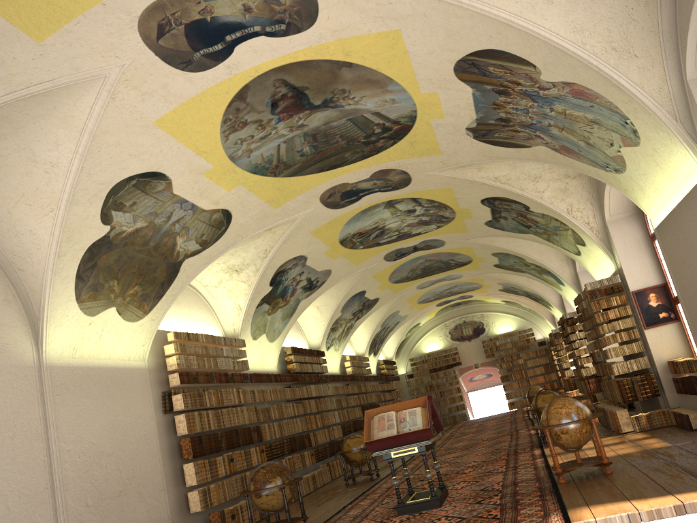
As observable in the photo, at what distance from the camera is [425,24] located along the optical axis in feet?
28.8

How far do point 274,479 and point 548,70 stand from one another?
28.8 feet

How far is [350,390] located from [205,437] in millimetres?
13877

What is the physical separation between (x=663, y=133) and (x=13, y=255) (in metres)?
10.7

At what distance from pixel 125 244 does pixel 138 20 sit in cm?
512

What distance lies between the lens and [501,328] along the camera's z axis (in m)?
40.9

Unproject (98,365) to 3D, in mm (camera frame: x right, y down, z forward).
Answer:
(-5042, 1849, 12164)

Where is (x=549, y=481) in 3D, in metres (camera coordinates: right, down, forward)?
(3.60, 3.72, 10.81)

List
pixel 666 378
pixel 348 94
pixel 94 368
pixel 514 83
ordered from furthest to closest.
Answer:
pixel 666 378 > pixel 94 368 > pixel 348 94 > pixel 514 83

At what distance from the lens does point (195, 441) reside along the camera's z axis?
13754 millimetres

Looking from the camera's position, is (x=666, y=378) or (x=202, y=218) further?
(x=666, y=378)

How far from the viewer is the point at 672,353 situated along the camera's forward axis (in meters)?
14.8

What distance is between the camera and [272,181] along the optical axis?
1354cm

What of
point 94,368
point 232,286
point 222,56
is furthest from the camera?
point 232,286

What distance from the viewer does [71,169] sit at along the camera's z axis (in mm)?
9634

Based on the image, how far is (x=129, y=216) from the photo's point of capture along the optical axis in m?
11.4

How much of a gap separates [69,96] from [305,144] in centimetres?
499

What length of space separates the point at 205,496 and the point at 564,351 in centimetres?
2184

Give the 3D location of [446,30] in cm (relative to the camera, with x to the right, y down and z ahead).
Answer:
(144, -356, 887)

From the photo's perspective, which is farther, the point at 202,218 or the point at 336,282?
the point at 336,282

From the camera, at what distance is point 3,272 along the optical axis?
34.7 feet

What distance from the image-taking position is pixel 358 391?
29.0 meters

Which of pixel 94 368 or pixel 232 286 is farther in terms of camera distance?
pixel 232 286
